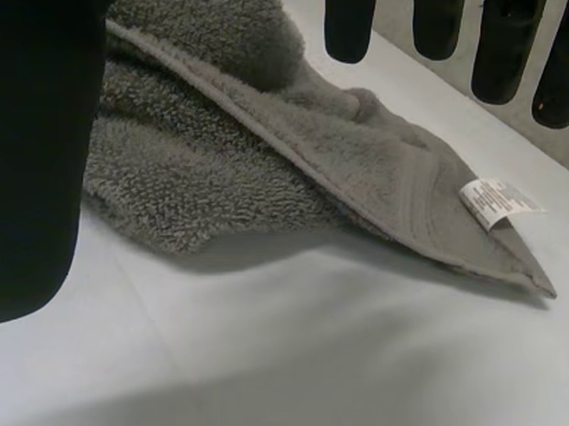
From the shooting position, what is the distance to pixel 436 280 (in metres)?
0.26

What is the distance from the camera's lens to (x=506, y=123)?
2.127ft

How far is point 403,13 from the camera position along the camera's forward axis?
2.516ft

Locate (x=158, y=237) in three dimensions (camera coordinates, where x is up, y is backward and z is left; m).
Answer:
(-0.010, -0.223, 0.050)

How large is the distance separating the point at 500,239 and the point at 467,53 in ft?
1.49

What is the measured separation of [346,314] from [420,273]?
2.28 inches

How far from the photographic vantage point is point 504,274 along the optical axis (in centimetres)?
27.2

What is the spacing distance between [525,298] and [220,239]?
0.17 metres

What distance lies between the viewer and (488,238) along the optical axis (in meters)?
0.31

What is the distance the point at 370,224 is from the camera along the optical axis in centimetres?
26.3

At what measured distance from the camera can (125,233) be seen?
0.22 metres

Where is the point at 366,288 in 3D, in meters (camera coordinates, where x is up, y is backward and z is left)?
(-0.033, -0.238, -0.036)

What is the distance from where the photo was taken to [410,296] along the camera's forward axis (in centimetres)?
24.5

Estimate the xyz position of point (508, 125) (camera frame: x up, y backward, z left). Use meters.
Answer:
(0.107, -0.647, -0.271)

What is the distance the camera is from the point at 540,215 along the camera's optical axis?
0.43 m

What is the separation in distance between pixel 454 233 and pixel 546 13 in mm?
439
